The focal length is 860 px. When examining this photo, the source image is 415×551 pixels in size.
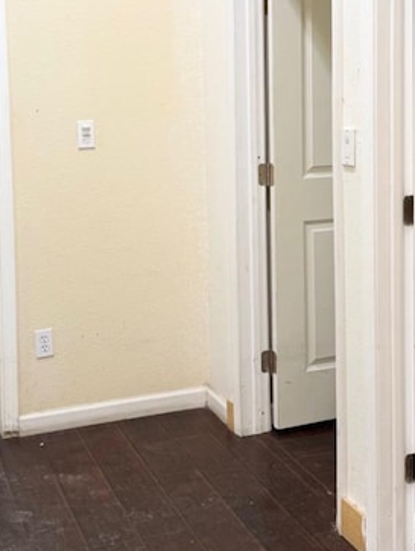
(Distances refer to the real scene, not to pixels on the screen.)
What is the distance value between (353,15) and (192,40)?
1.32 metres

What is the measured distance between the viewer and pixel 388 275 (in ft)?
8.05

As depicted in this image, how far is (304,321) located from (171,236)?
0.68 meters

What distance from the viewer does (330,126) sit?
11.3 feet

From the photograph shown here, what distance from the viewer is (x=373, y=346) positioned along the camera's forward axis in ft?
8.21

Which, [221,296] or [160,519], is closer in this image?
[160,519]

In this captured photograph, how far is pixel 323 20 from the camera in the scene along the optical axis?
11.0 feet

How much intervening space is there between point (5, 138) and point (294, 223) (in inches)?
47.3

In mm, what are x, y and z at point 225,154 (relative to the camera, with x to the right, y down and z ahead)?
(75, -499, 3481)

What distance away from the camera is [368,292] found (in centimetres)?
250

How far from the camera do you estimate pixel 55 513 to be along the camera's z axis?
303 cm

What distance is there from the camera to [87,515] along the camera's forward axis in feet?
9.89

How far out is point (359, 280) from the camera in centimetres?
255

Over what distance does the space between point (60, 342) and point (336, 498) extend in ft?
4.37

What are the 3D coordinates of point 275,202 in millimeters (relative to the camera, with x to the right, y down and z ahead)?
(273, -294, 3409)

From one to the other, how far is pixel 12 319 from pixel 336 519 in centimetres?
150

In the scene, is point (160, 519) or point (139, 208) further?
point (139, 208)

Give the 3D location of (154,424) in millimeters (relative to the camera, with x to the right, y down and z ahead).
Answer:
(-220, 610, 3741)

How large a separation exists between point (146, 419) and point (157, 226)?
0.82 m

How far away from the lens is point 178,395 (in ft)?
12.7
